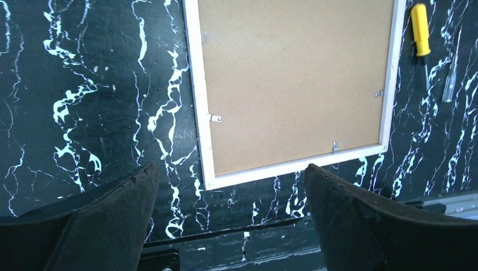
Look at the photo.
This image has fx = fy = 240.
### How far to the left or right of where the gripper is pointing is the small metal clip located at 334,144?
Right 172 millimetres.

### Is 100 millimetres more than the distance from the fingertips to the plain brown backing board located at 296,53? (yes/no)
No.

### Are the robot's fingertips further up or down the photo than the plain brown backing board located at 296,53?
Down.

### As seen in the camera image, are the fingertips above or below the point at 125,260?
Above.

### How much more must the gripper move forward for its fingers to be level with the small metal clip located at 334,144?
174 millimetres.

